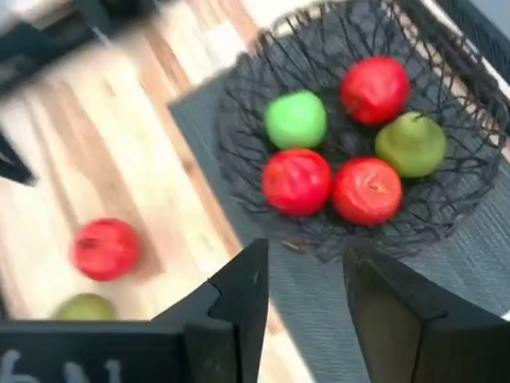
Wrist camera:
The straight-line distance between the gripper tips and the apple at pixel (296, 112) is 33.0 cm.
